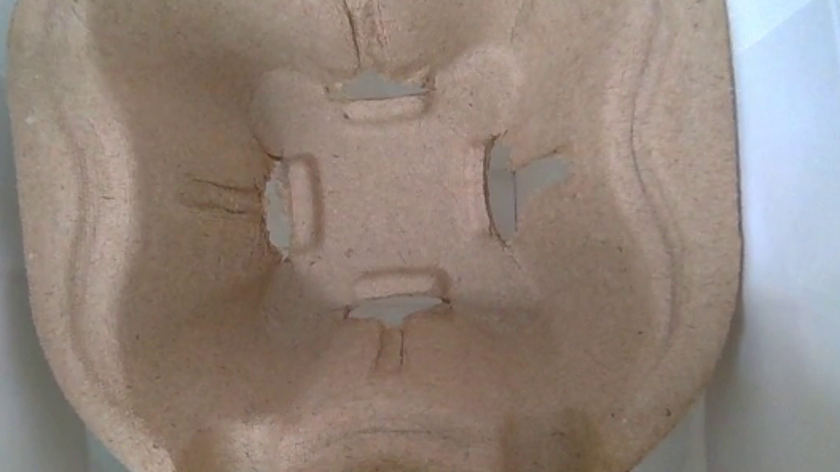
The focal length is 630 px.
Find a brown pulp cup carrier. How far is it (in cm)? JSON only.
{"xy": [373, 230], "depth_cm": 11.9}
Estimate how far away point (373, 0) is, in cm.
10.2
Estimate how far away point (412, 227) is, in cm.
11.9
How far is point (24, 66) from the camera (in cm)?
8.5
